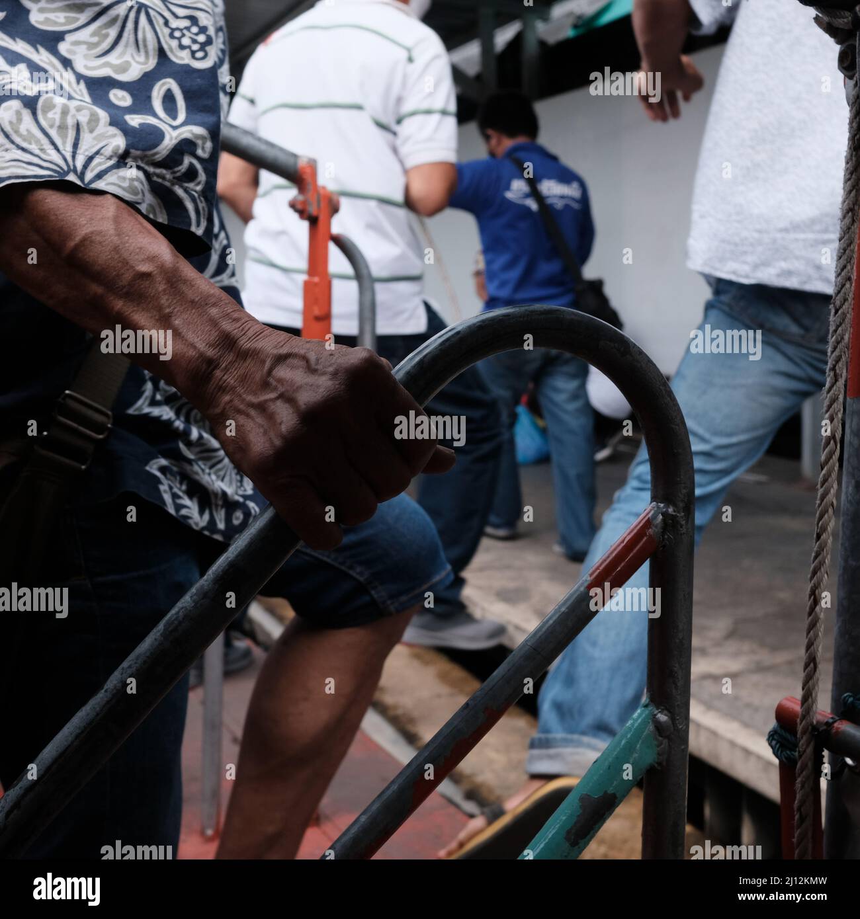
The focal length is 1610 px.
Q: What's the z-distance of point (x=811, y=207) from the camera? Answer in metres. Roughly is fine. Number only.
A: 2.9
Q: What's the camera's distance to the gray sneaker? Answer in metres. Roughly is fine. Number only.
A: 4.1
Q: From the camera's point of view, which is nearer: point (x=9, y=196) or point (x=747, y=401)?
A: point (x=9, y=196)
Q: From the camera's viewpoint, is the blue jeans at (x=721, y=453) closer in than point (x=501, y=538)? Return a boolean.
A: True
